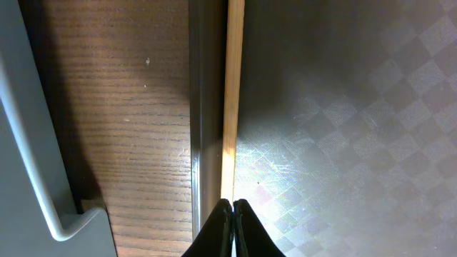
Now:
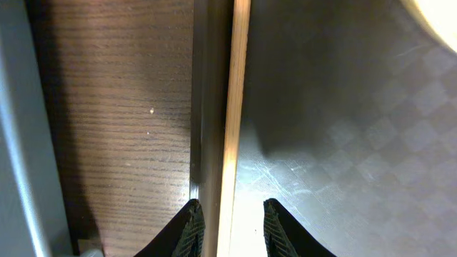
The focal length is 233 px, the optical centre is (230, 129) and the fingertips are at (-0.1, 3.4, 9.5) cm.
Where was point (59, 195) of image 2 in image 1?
[58, 156]
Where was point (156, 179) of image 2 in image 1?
[156, 134]
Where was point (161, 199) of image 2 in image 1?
[162, 155]
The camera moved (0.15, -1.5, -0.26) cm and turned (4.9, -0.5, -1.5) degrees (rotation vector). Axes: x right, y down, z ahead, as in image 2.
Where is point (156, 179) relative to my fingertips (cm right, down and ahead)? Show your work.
Same point in image 1: (156, 134)
Lens distortion: small
Without the rotation = (156, 134) rotated by (-4.9, 0.5, 1.5) degrees = (157, 152)
Disparity in y = 152 − 179 = -27 px
Pixels from centre = 152 − 129 = 23 px
Depth = (focal length × move down − pixels from centre × move ahead) ÷ disparity = (233 × (-1.5) − 23 × (-0.26)) ÷ (-27) = (-349.5 − (-5.98)) ÷ (-27) = -343.52 ÷ (-27) = 12.7 cm
Right of the camera = (x − centre x) × depth ÷ focal length = (156 − 230) × 12.7 ÷ 233 = -4.0 cm
Down from the camera = (y − centre y) × depth ÷ focal length = (179 − 129) × 12.7 ÷ 233 = 2.7 cm
Offset = (right, down, depth) − fingertips = (-4.0, 2.7, 12.7) − (-0.1, 3.4, 9.5) = (-3.9, -0.7, 3.2) cm
Between the fingers? no
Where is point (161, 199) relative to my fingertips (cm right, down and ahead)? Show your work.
Same point in image 1: (162, 155)
Lens distortion: small
Without the rotation = (162, 155) rotated by (-4.9, 0.5, 1.5) degrees = (162, 174)
Disparity in y = 174 − 199 = -25 px
Pixels from centre = 174 − 129 = 45 px
Depth = (focal length × move down − pixels from centre × move ahead) ÷ disparity = (233 × (-1.5) − 45 × (-0.26)) ÷ (-25) = (-349.5 − (-11.7)) ÷ (-25) = -337.8 ÷ (-25) = 13.5 cm
Right of the camera = (x − centre x) × depth ÷ focal length = (161 − 230) × 13.5 ÷ 233 = -4.0 cm
Down from the camera = (y − centre y) × depth ÷ focal length = (199 − 129) × 13.5 ÷ 233 = 4.1 cm
Offset = (right, down, depth) − fingertips = (-4.0, 4.1, 13.5) − (-0.1, 3.4, 9.5) = (-3.9, 0.7, 4.0) cm
Between the fingers? no
